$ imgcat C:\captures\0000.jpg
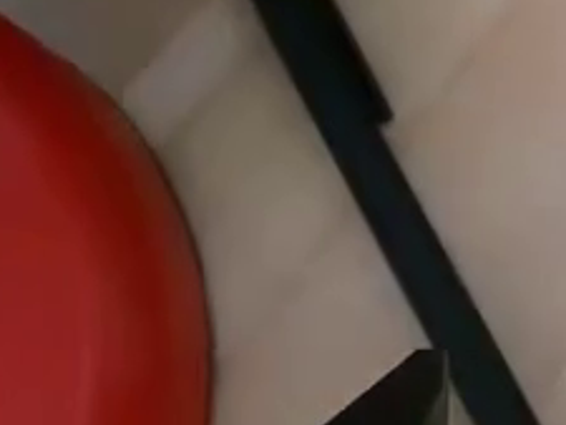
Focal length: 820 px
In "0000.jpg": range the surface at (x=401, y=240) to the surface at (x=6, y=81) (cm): 6.6
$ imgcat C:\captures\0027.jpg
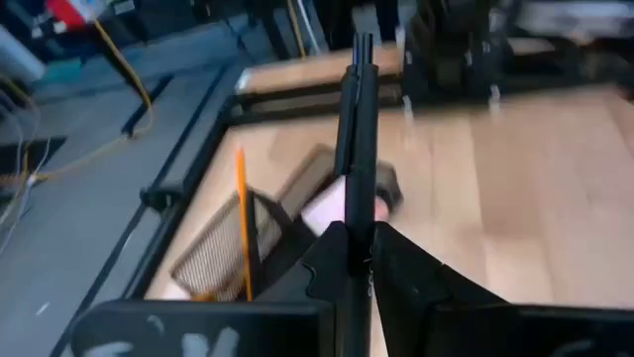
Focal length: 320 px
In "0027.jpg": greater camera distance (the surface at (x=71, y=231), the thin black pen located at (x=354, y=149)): surface at (x=71, y=231)
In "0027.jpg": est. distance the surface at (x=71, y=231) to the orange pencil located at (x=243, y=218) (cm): 206.8
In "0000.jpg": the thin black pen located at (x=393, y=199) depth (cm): 14.1
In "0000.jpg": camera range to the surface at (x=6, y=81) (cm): 13.4
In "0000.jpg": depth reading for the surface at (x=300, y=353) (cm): 14.1
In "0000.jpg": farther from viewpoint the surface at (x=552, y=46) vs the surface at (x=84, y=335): surface at (x=552, y=46)
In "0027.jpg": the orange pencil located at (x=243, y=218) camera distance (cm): 29.3
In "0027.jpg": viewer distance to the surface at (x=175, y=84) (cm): 257.9
